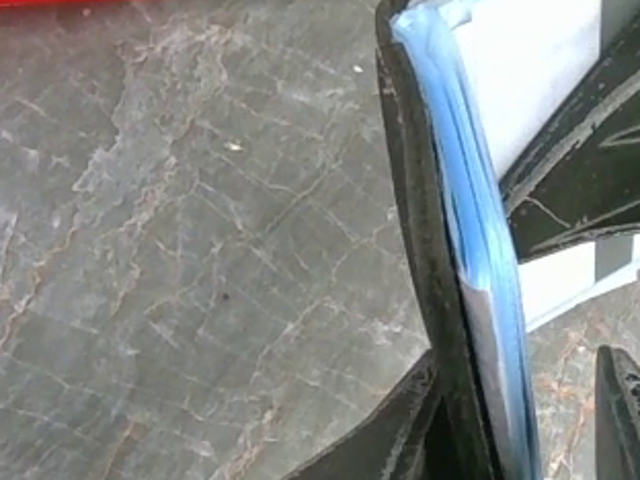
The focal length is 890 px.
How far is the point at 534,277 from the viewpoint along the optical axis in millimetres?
201

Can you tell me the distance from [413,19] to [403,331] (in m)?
0.24

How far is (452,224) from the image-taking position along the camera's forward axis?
0.11 metres

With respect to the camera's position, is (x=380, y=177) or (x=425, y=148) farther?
(x=380, y=177)

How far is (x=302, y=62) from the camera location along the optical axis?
1.297 ft

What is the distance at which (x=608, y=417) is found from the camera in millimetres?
115

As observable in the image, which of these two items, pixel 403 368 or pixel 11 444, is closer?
pixel 11 444

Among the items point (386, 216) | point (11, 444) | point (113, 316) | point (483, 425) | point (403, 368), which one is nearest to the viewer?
point (483, 425)

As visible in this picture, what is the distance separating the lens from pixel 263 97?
0.38 meters

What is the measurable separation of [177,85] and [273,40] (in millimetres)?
49

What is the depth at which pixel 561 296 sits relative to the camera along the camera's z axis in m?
0.21

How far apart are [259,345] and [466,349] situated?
0.23 meters

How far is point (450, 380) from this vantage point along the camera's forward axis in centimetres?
11.3

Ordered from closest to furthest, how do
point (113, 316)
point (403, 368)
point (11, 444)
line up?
point (11, 444) → point (113, 316) → point (403, 368)

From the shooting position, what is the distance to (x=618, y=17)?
0.560ft

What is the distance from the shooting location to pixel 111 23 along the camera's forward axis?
1.231ft

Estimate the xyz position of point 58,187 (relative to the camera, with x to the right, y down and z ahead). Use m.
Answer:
(-0.088, -0.018, 0.341)

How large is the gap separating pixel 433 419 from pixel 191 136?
0.27m

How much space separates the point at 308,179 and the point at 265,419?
0.10 metres

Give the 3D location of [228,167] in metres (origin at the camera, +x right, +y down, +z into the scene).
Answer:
(-0.033, -0.028, 0.364)

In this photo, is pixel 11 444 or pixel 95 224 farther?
pixel 95 224

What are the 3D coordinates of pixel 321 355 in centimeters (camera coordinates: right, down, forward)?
(0.2, 4.4, 34.3)

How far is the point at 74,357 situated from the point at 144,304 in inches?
1.13
